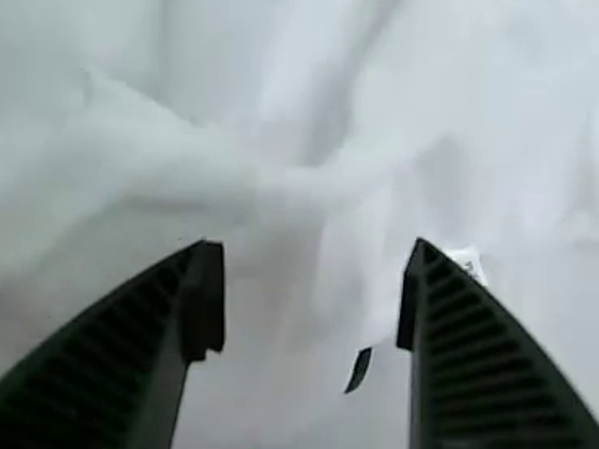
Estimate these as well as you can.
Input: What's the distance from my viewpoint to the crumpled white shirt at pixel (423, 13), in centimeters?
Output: ~20.3 cm
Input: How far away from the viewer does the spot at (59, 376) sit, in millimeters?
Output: ~100 mm
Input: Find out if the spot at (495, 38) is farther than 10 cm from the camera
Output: Yes
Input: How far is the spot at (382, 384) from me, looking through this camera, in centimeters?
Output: ~23.2 cm
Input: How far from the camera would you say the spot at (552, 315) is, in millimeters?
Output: ~217 mm
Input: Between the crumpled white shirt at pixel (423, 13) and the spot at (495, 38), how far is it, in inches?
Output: ~0.9 in
